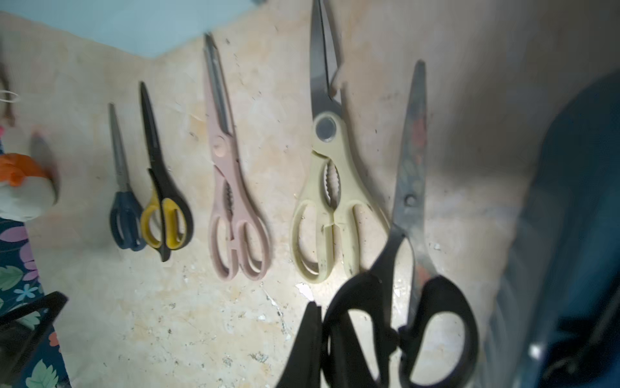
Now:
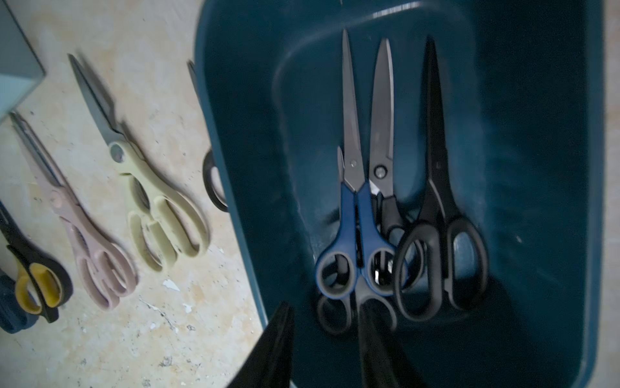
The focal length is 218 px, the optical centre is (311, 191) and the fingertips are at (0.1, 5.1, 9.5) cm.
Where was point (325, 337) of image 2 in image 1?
out of view
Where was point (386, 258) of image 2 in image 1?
out of view
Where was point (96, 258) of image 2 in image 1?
[237, 226]
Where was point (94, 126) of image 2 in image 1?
[305, 83]
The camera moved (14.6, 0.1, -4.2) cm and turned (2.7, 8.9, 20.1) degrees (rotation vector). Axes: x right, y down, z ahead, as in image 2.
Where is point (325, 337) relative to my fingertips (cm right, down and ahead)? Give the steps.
Same point in image 1: out of view, so can't triangulate
Depth by eye ≈ 17.0 cm
Right of the camera ≈ 1.0 cm
Down from the camera ≈ 10.6 cm
Offset = (right, down, depth) - fingertips = (1.0, 10.6, 17.0) - (0.1, 5.1, 9.5) = (0.9, 5.5, 7.5) cm
Between the fingers? no
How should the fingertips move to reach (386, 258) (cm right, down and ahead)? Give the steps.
Same point in image 1: out of view, so can't triangulate
Depth by eye ≈ 15.3 cm
Right of the camera ≈ 5.2 cm
Down from the camera ≈ 4.4 cm
Offset = (right, down, depth) - fingertips = (5.2, 4.4, 15.3) - (0.1, 5.1, 9.5) = (5.1, -0.7, 5.8) cm
Between the fingers? no
